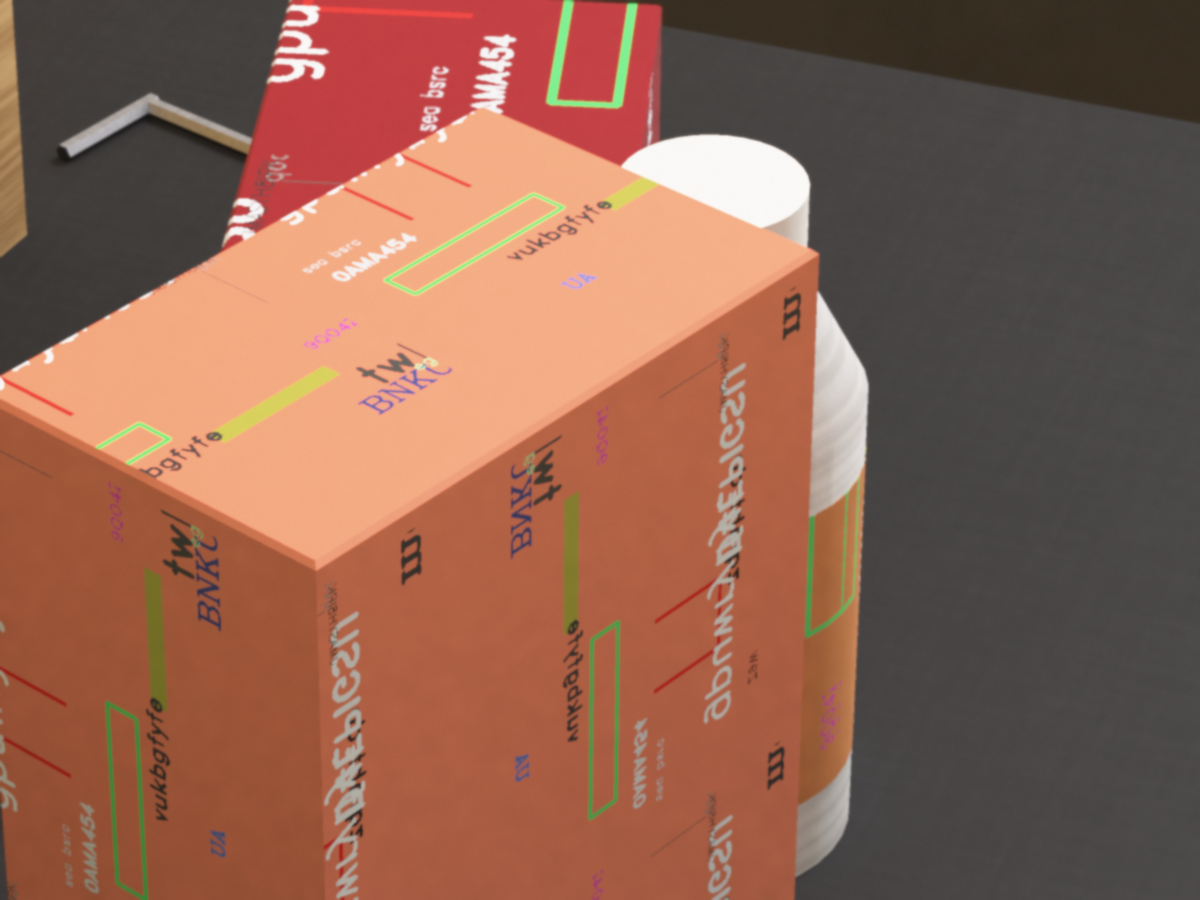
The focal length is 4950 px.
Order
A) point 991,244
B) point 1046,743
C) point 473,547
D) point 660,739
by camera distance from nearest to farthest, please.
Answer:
1. point 473,547
2. point 660,739
3. point 1046,743
4. point 991,244

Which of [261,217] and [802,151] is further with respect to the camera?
[802,151]

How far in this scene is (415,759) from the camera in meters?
0.654

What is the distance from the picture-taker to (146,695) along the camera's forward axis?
657 mm

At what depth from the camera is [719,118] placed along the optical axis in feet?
3.374

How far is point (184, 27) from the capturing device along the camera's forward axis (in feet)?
3.476

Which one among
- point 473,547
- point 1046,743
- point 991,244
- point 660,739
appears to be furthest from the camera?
point 991,244

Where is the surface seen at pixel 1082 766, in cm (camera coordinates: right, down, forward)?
(8.2, 5.4, 84.4)

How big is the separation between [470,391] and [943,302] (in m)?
0.326

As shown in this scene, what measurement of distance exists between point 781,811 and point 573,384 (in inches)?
4.17

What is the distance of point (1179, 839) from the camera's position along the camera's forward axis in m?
0.827

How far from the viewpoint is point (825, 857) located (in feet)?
2.698

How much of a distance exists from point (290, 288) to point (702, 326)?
0.057 metres

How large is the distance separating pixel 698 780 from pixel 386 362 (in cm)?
9.1

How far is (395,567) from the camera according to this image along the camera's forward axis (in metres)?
0.634

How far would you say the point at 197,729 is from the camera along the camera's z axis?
65.2 cm

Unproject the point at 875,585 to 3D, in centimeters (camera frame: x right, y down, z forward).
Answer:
(4.9, 2.4, 88.8)

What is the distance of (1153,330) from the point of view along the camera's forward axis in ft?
3.152

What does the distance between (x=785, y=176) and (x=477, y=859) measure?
0.472 ft

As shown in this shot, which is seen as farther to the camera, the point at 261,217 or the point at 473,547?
the point at 261,217

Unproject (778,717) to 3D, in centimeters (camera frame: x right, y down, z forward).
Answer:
(2.6, 3.9, 72.4)

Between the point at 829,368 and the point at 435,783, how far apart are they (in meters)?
0.142

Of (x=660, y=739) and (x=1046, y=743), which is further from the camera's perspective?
(x=1046, y=743)
